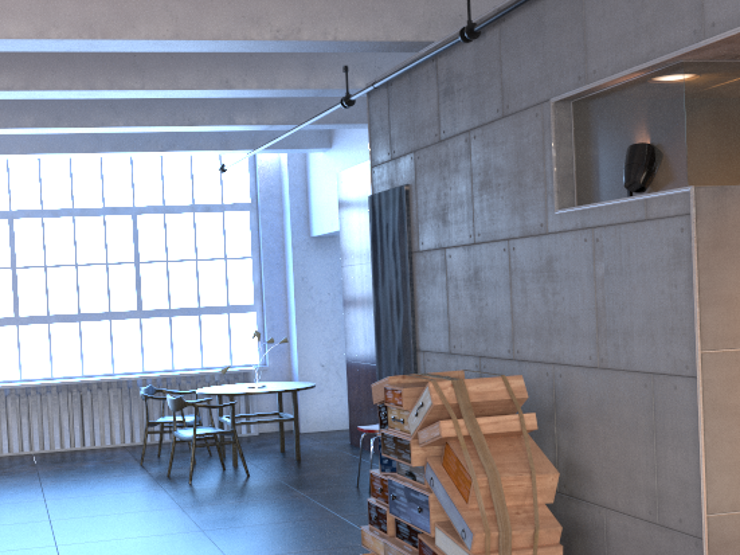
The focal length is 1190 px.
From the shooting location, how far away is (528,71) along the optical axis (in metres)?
6.58

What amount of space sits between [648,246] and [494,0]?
3506mm

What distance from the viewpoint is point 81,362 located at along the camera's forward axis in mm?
14811

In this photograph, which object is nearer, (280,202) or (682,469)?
(682,469)

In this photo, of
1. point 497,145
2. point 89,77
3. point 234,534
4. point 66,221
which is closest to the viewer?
point 497,145

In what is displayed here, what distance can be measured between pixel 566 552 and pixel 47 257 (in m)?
9.95

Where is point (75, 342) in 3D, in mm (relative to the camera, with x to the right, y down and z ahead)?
(-3704, 810, 14803)

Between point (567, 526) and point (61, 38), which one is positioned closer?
point (567, 526)

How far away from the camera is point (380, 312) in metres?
9.10

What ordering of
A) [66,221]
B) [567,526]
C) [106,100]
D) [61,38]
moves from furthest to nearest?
1. [66,221]
2. [106,100]
3. [61,38]
4. [567,526]

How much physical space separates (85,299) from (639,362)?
34.4ft

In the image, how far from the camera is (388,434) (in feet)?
21.8

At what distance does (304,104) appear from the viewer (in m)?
12.0

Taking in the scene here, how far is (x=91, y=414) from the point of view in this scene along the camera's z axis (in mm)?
14532

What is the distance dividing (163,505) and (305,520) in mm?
1604

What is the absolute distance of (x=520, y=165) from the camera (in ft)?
22.1

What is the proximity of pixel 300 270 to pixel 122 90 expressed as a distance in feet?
19.6

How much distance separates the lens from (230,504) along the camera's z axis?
1010cm

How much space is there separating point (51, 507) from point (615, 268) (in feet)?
21.1

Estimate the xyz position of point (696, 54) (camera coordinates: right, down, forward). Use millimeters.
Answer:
(1397, -953, 5242)

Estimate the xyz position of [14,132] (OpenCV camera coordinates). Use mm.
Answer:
(-3417, -1390, 11354)

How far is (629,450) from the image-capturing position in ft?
18.7

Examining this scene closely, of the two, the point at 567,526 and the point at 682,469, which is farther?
the point at 567,526
